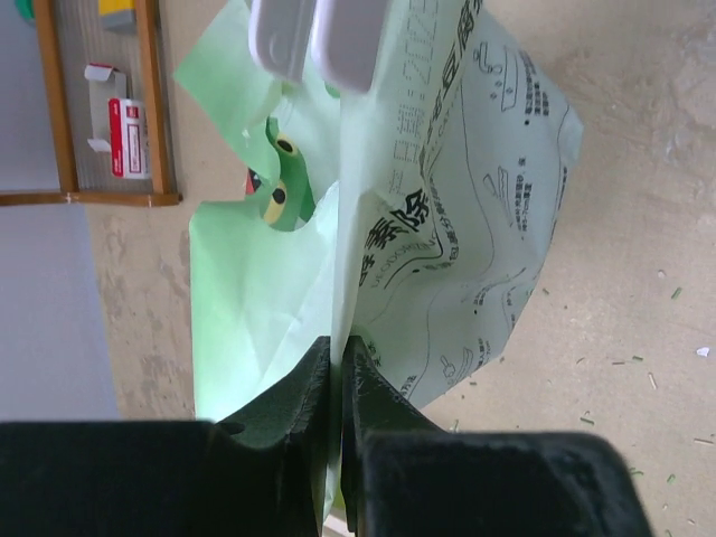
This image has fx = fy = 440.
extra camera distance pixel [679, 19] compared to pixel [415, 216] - 8.6 centimetres.
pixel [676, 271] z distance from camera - 23.1 centimetres.
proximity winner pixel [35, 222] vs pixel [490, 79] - Pixel [490, 79].
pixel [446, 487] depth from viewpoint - 3.1 centimetres.
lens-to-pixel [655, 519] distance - 26.5 centimetres.
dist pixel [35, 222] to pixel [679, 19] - 60.0 centimetres.
